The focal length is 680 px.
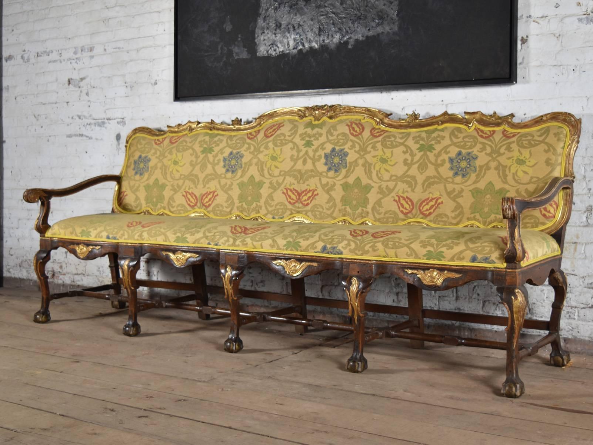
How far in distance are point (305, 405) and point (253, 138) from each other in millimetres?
1826

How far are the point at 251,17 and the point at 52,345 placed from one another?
214cm

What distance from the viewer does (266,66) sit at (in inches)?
156

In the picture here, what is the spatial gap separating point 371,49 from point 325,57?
28 cm

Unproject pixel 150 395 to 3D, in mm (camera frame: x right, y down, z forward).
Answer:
(-511, 608, 2399)

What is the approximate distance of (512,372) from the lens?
2450mm

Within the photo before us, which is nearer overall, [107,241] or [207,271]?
[107,241]

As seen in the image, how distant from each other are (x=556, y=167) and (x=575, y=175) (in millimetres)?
231

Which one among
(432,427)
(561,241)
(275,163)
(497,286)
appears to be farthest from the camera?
(275,163)

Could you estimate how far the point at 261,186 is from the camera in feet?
11.9

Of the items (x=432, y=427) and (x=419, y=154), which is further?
(x=419, y=154)

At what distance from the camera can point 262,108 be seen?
399cm

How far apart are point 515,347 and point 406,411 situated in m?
0.52

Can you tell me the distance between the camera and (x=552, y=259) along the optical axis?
9.12 ft

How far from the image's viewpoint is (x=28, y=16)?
501 centimetres

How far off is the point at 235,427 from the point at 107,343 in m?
1.38

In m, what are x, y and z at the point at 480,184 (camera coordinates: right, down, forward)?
(0.83, -0.17, 3.09)

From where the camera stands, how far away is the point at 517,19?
323 cm

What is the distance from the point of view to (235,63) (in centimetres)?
408

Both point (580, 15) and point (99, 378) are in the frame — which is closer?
point (99, 378)

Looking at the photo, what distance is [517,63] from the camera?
325 centimetres

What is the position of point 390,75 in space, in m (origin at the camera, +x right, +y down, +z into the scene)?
(0.49, -0.77, 3.56)

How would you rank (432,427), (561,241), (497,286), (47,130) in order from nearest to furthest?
(432,427), (497,286), (561,241), (47,130)
